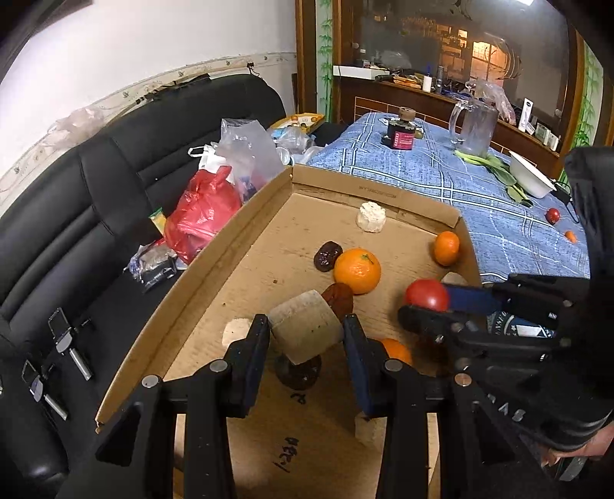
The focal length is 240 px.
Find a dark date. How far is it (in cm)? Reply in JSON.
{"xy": [327, 256], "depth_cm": 18.7}
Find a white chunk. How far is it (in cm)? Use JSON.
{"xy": [370, 217], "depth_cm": 22.4}
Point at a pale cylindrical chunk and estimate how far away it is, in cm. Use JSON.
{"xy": [306, 331], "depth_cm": 10.7}
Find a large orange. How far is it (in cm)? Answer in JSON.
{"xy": [357, 271], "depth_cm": 16.4}
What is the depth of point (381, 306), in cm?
17.5
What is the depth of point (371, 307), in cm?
17.5
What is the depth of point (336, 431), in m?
0.112
